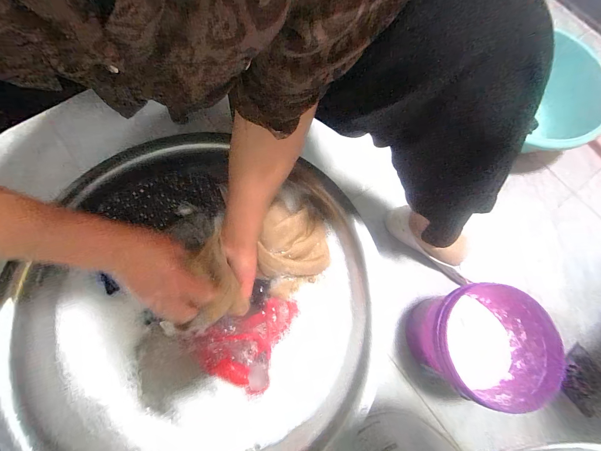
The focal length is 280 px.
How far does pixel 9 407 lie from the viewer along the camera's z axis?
1.184 feet

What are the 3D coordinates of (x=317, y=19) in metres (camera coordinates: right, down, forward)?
(0.011, -0.137, 0.189)

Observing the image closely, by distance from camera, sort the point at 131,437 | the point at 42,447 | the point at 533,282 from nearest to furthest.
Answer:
the point at 42,447 < the point at 131,437 < the point at 533,282

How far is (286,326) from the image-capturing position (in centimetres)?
49.2

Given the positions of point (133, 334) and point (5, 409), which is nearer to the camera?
point (5, 409)

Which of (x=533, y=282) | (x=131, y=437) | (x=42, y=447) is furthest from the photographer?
(x=533, y=282)

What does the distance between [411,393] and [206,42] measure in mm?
620

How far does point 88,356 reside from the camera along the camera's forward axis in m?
0.46

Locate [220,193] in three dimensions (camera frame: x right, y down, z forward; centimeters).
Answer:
(-13.6, -5.3, 47.9)

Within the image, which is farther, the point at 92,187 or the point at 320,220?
the point at 320,220

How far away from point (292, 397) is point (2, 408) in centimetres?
37.8

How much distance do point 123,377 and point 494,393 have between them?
59.0 centimetres

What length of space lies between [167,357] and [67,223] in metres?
0.29

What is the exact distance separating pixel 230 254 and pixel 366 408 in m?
0.30

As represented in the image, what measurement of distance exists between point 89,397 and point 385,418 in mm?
478

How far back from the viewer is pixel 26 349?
16.24 inches

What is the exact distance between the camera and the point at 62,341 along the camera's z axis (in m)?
0.45

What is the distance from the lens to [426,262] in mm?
589

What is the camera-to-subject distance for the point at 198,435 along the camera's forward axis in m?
0.43

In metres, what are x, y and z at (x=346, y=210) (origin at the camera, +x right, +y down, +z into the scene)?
(0.077, -0.026, 0.484)

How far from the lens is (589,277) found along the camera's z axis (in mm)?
623

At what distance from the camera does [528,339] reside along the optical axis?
0.47 meters

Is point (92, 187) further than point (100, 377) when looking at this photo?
No
